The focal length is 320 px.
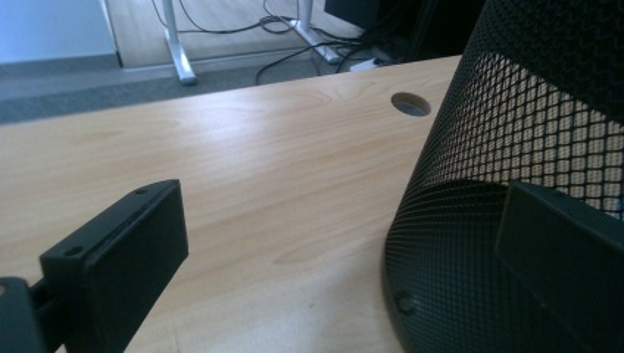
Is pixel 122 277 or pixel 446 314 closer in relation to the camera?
pixel 122 277

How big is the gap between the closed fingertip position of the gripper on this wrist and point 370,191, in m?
0.170

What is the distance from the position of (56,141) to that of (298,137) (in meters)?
0.209

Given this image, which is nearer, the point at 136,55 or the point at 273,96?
the point at 273,96

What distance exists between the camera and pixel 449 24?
147.9cm

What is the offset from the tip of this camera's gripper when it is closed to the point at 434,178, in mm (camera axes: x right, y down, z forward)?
(60, -6, 67)

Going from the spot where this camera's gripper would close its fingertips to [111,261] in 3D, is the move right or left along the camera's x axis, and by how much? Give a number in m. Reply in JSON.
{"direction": "left", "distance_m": 0.047}

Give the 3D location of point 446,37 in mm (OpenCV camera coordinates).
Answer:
(642, -667, 1518)

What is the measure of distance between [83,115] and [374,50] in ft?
5.836

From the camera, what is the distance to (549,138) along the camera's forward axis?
12.0 centimetres

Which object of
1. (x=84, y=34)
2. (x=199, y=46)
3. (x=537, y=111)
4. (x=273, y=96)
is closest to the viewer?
(x=537, y=111)

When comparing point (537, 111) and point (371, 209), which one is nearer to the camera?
point (537, 111)

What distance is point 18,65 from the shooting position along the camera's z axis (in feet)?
4.329

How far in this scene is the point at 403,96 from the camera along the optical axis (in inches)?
15.79

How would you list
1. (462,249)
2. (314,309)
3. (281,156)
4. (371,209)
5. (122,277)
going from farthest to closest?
(281,156)
(371,209)
(314,309)
(462,249)
(122,277)

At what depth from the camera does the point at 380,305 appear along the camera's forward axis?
211 millimetres

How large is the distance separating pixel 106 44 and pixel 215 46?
51.4 cm

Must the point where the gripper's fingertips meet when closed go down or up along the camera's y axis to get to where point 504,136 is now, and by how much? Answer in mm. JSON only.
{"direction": "up", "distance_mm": 25}

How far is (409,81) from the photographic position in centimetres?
42.0

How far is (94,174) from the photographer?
0.832 ft

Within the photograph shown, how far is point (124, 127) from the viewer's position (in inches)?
11.52

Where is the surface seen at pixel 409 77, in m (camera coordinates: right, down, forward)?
(0.131, -0.134, 0.428)

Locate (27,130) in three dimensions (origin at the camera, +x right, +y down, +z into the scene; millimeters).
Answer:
(-247, -41, 275)

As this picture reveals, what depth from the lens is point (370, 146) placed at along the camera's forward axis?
321 millimetres

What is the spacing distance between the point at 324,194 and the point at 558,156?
17.9 cm

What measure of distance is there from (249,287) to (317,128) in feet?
0.581

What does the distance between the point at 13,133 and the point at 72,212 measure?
0.366ft
